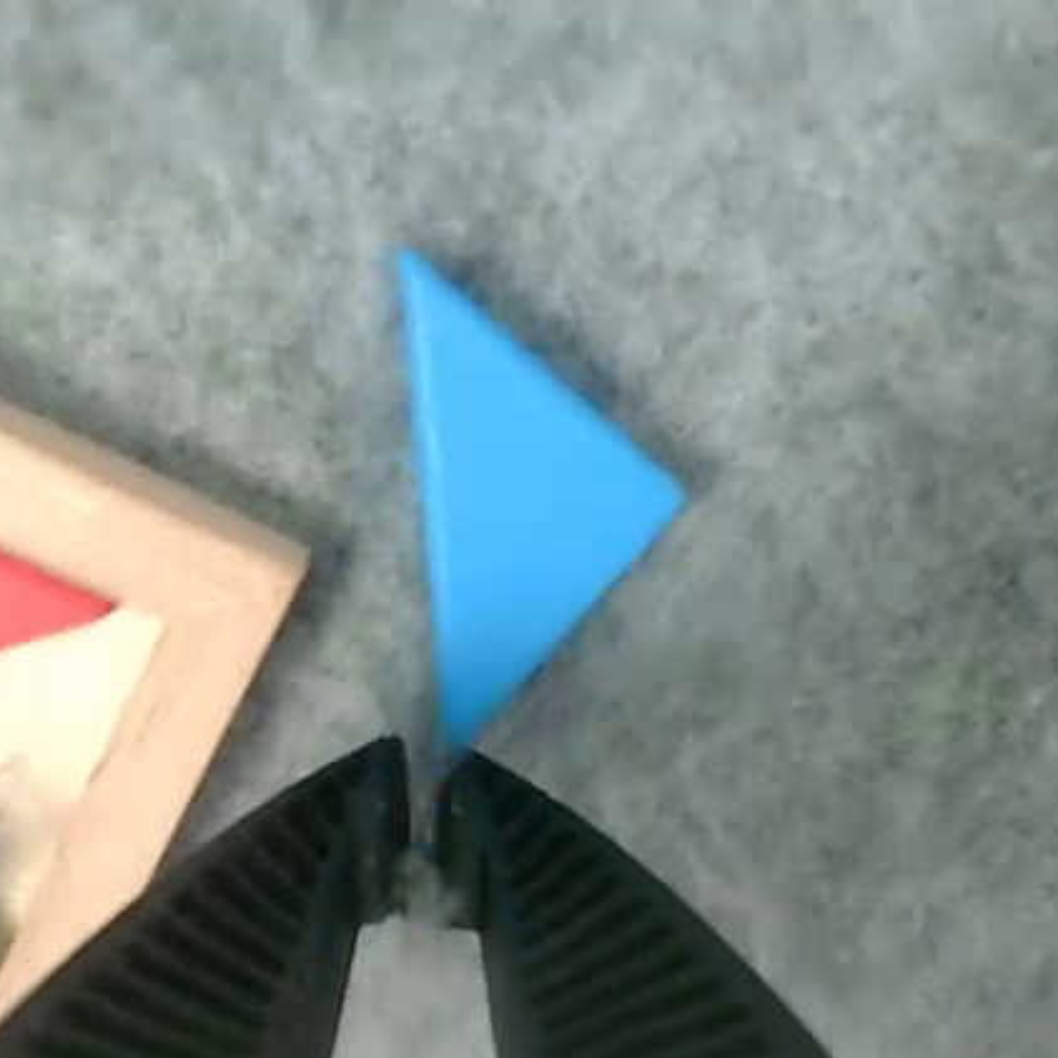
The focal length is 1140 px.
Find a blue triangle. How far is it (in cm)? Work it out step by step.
Position in the image: (522, 490)
Endpoints: (422, 501), (674, 480)
Apparent span = √((674 - 422)² + (501 - 480)²) = 253 px
Real span ≈ 2.4 cm
Depth = focal length · real span / apparent span = 1140 · 2.4 / 253 = 10.8 cm
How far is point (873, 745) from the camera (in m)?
0.124
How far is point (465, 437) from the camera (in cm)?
10.4
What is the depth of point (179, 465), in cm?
11.1
